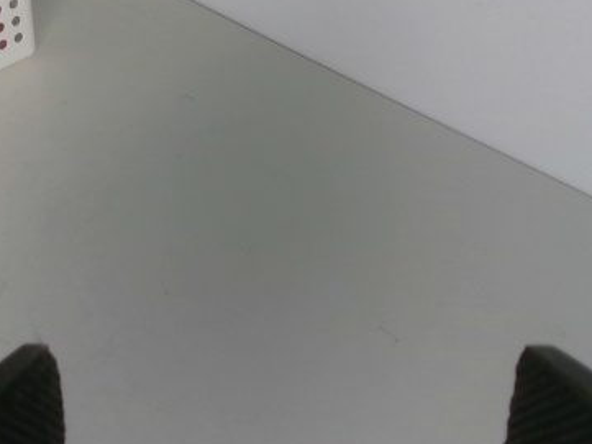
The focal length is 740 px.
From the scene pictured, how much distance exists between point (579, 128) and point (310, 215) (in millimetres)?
206

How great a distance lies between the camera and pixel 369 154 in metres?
0.596

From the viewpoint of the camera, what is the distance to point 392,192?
56.8cm

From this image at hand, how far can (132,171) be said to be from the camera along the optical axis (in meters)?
0.553

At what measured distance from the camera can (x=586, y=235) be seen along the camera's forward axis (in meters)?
0.557

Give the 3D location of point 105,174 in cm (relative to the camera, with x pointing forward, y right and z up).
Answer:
(54.6, -14.3, 3.6)

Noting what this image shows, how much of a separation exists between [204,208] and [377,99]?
20.9 cm

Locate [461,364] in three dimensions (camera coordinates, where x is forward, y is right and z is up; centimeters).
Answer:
(46.2, 10.0, -8.6)

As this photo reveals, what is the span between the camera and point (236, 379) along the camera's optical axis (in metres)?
0.434

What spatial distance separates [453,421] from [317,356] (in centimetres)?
8.5

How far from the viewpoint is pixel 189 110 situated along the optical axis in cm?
61.5

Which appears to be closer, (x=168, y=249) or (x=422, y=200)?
(x=168, y=249)

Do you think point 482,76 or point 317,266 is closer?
point 317,266

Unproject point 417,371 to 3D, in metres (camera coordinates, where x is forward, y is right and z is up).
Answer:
(0.454, 0.072, -0.089)

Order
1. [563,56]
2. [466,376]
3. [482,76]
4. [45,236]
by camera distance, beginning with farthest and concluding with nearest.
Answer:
[482,76] > [563,56] > [45,236] > [466,376]

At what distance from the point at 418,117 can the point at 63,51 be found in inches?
12.71

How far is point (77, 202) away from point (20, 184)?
0.155ft

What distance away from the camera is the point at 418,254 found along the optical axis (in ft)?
1.718

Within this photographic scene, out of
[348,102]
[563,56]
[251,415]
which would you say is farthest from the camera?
[348,102]

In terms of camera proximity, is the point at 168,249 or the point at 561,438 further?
the point at 168,249

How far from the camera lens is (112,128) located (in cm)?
58.6

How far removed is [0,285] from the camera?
46.0cm

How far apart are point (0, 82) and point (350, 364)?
38.5cm
